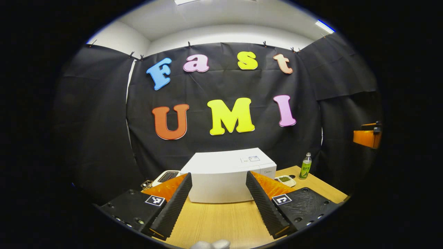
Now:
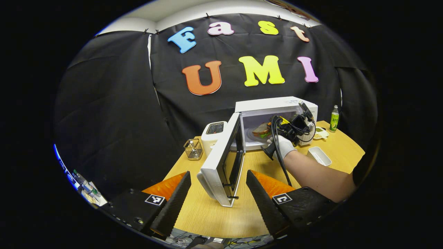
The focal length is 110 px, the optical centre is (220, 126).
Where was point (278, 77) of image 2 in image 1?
[247, 124]
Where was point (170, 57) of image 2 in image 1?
[145, 92]
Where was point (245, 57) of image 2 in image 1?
[214, 101]
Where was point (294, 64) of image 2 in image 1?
[269, 106]
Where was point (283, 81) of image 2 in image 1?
[252, 128]
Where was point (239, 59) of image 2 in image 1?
[208, 103]
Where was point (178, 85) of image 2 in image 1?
[147, 125]
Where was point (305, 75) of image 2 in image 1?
[279, 119]
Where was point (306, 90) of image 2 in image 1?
[280, 135]
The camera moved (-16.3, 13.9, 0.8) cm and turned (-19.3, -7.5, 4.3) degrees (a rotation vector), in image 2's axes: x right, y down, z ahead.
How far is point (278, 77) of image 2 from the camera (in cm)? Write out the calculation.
Same point in image 1: (247, 124)
Lens distortion: too large to triangulate
Depth by eye ~ 71.8 cm
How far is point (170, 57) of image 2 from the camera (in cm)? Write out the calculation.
Same point in image 1: (145, 92)
Lens distortion: too large to triangulate
Depth by eye ~ 69.2 cm
